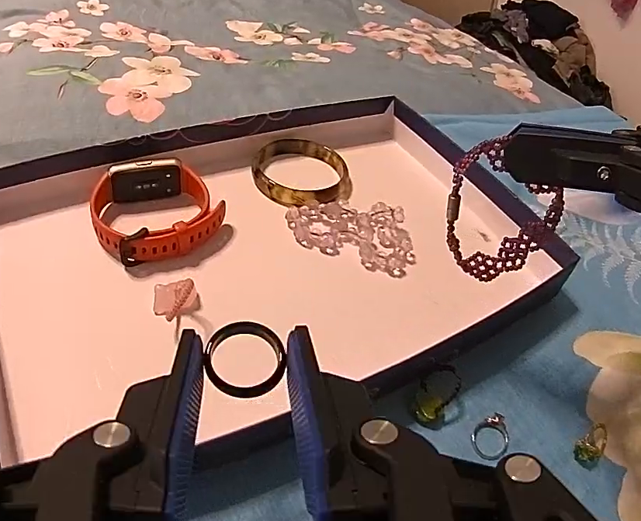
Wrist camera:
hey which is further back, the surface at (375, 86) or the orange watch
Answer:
surface at (375, 86)
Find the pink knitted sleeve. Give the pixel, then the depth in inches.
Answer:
Pink knitted sleeve not found.
